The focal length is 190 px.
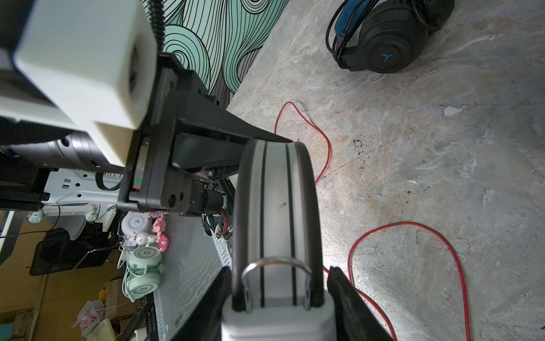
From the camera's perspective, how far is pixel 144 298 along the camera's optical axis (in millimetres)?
709

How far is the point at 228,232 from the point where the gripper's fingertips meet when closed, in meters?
0.455

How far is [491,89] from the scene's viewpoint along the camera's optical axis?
266 mm

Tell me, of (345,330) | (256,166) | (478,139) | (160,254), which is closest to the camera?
(345,330)

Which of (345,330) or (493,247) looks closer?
(345,330)

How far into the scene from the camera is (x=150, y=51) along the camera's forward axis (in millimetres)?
72

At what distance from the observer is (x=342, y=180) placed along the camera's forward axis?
0.367m

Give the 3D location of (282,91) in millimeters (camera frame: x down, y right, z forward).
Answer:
(-194, 8, 525)

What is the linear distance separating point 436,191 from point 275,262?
0.308 meters

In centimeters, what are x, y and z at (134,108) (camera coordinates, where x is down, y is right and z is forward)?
(-1.9, -5.0, 6.6)

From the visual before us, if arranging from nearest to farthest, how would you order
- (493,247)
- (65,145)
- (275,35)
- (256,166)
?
(256,166)
(65,145)
(493,247)
(275,35)

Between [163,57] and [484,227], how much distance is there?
1.252 ft

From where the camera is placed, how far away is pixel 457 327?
236 millimetres

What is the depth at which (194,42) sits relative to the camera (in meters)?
0.581

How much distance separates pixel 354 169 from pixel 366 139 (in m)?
0.058

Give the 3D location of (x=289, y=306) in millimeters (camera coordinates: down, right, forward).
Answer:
(47, 3, 70)

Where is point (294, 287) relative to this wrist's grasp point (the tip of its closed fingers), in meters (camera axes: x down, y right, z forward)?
(-0.010, 0.006, -0.025)

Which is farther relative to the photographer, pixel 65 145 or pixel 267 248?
pixel 65 145

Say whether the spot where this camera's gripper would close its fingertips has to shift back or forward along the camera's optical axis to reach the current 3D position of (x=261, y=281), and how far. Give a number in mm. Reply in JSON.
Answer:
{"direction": "back", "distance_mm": 25}

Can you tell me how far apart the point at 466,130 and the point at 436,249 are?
163 millimetres

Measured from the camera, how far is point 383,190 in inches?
12.64

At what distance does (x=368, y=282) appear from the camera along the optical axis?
0.995 feet

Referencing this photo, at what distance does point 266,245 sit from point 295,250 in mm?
11

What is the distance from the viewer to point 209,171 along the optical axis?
0.153 meters

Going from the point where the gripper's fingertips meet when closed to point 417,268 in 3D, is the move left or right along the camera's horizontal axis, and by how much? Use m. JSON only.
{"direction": "right", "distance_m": 0.194}

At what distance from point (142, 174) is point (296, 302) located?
107mm
